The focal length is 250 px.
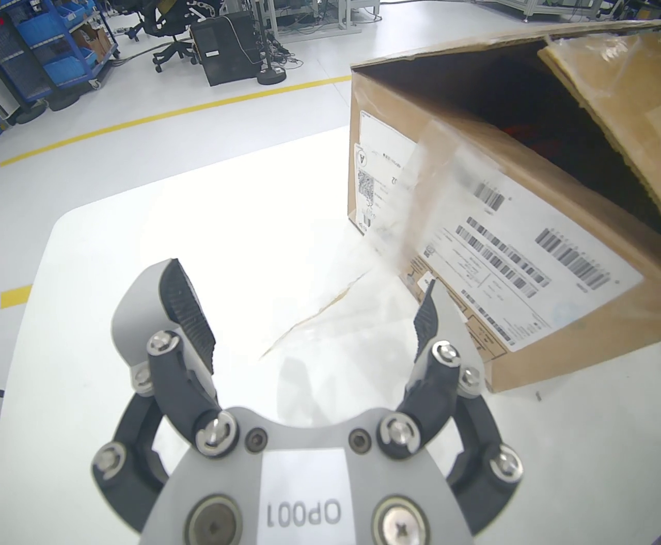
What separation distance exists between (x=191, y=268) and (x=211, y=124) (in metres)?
1.887

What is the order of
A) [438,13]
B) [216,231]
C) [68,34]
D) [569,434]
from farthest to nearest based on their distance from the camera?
[438,13] > [68,34] > [216,231] > [569,434]

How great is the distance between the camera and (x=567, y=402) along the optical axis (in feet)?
0.639

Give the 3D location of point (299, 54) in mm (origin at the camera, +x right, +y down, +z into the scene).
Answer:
(-147, -2135, 2367)

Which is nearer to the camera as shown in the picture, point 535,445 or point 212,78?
point 535,445

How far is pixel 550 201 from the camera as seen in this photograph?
112 millimetres

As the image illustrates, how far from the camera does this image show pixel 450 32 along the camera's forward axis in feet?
8.090

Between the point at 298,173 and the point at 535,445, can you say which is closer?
the point at 535,445

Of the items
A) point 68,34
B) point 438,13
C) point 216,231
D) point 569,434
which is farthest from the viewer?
point 438,13

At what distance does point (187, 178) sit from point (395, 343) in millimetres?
401

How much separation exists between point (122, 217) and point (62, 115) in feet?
10.406

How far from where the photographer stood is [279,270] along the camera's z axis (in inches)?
11.58

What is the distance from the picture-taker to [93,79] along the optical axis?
2.294 meters

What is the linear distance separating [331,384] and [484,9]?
5.159 m

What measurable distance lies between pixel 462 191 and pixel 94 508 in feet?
1.235

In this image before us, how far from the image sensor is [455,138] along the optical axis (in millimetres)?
138

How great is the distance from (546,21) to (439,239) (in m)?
4.843

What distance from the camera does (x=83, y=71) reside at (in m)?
2.205

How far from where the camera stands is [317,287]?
27.8 centimetres

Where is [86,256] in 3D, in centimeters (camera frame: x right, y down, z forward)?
(-31.9, -1.7, 33.0)

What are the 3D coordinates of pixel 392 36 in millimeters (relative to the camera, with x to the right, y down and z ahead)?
(833, -2474, 2481)

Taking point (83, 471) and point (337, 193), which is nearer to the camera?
point (83, 471)

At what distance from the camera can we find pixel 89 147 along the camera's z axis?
5.815ft
